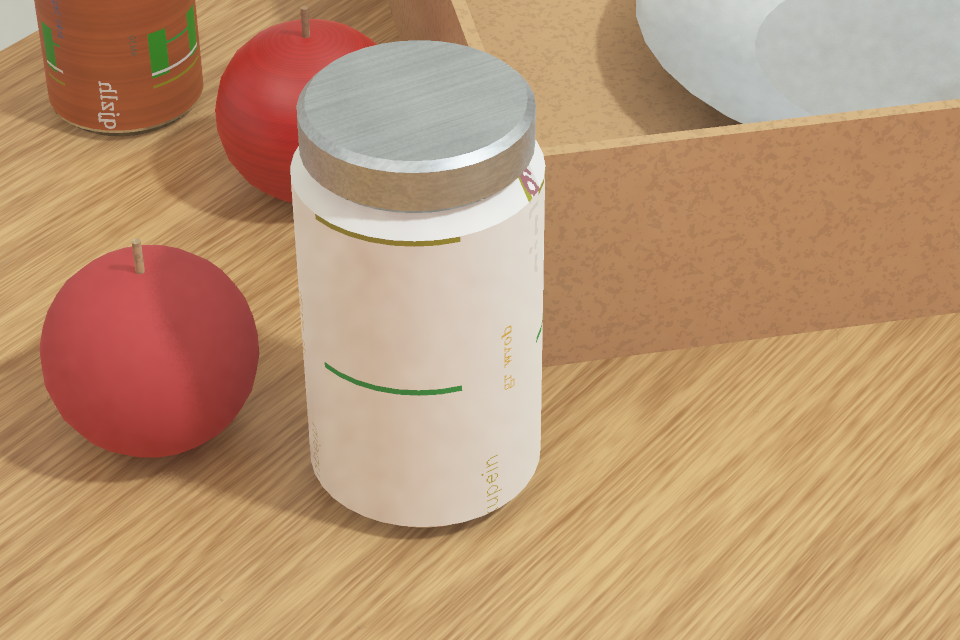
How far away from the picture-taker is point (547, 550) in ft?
1.906

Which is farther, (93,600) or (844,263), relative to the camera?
(844,263)

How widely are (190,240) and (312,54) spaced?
7.2cm

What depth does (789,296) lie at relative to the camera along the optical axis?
0.643 m

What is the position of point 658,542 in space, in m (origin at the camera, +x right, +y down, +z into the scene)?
(0.048, 0.060, 0.583)

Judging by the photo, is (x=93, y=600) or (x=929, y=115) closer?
(x=93, y=600)

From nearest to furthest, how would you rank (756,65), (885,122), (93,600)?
(93,600), (885,122), (756,65)

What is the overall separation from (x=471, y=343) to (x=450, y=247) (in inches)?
1.24

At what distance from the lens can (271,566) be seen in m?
0.577

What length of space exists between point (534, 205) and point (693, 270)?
105 millimetres

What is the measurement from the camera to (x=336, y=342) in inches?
21.66

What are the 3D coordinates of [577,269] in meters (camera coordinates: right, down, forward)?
(0.028, -0.014, 0.621)

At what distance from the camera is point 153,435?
23.01 inches

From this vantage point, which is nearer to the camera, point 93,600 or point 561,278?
point 93,600

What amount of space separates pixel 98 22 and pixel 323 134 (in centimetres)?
21.1

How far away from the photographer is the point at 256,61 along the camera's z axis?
0.677 meters

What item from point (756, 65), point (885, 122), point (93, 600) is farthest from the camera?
point (756, 65)

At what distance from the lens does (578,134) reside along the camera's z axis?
2.404 ft

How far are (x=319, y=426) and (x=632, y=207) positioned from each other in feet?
0.359

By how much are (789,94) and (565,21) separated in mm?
94

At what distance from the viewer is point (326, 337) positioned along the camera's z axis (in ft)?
1.814

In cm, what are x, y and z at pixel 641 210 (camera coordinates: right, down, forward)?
(4.5, -3.1, 61.3)

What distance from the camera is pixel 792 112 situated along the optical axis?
73.0cm
